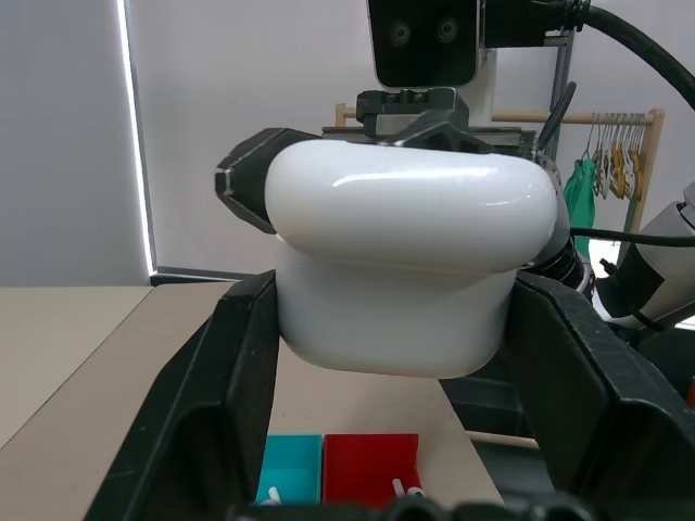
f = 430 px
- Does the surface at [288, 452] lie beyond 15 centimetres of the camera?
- Yep
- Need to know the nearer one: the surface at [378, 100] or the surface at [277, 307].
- The surface at [277, 307]
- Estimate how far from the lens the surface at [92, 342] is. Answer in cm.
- About 55.9 centimetres
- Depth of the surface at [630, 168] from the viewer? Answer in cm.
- About 102.7 centimetres
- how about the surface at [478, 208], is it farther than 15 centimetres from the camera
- Nope
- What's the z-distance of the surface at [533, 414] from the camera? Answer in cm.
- About 7.9 centimetres
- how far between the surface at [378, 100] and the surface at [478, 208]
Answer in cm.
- About 11.2 centimetres
